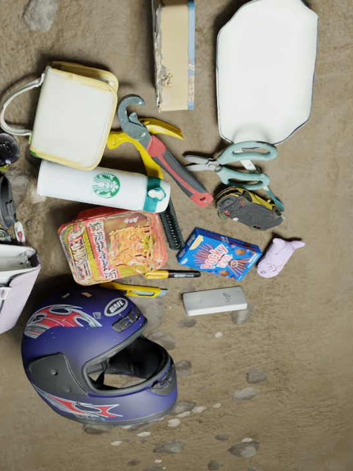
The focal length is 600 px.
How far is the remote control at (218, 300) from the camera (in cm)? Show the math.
Opposite edges: (183, 305), (245, 297)
Physical span across the line of sight ~ 13.6 cm
Span in the image = sqrt((245 - 183)**2 + (305 - 297)**2) = 63 px
Depth = focal length * physical span / span in the image = 600 * 13.6 / 63 = 129.5 cm
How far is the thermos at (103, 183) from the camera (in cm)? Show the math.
Opposite edges: (38, 176), (169, 197)
Physical span across the line of sight ~ 23.0 cm
Span in the image = sqrt((169 - 38)**2 + (197 - 176)**2) = 133 px
Depth = focal length * physical span / span in the image = 600 * 23.0 / 133 = 103.8 cm
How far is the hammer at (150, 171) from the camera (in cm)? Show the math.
Opposite edges: (110, 131), (182, 246)
Physical span across the line of sight ~ 24.8 cm
Span in the image = sqrt((182 - 110)**2 + (246 - 131)**2) = 136 px
Depth = focal length * physical span / span in the image = 600 * 24.8 / 136 = 109.4 cm
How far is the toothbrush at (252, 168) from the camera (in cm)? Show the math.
Opposite edges: (232, 150), (283, 210)
Physical span across the line of sight ~ 14.8 cm
Span in the image = sqrt((283 - 232)**2 + (210 - 150)**2) = 79 px
Depth = focal length * physical span / span in the image = 600 * 14.8 / 79 = 112.4 cm
